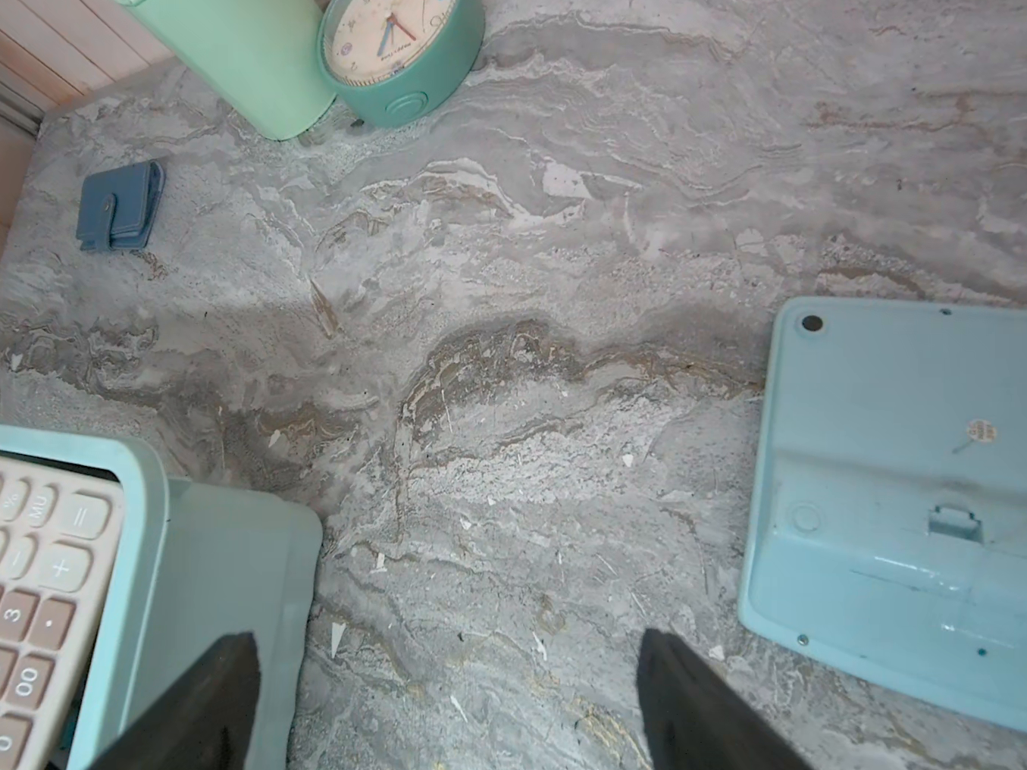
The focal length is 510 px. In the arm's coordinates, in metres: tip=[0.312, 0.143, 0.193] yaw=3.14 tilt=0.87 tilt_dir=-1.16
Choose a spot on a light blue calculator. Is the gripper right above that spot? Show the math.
Light blue calculator: at (959, 519)
Spot straight below the gripper: (612, 592)
Offset right in the picture ≈ 0.129 m
Offset up in the picture ≈ 0.029 m
Picture right, in the arm's axes = (cos(yaw), sin(yaw)) = (cos(3.14), sin(3.14)) = (-1.000, 0.002)
Picture up, in the arm's axes = (-sin(yaw), cos(yaw)) = (-0.002, -1.000)
Move = offset right × picture right + offset up × picture up = 0.129 × (-1.000, 0.002) + 0.029 × (-0.002, -1.000) = (-0.129, -0.029) m
Goal = tip + move = (0.312, 0.143) + (-0.129, -0.029) = (0.183, 0.114) m
Length of the move = √((-0.129)² + (-0.029)²) = 0.132 m
Lined up (within 0.02 m)? 0.132 ≥ 0.02, so no
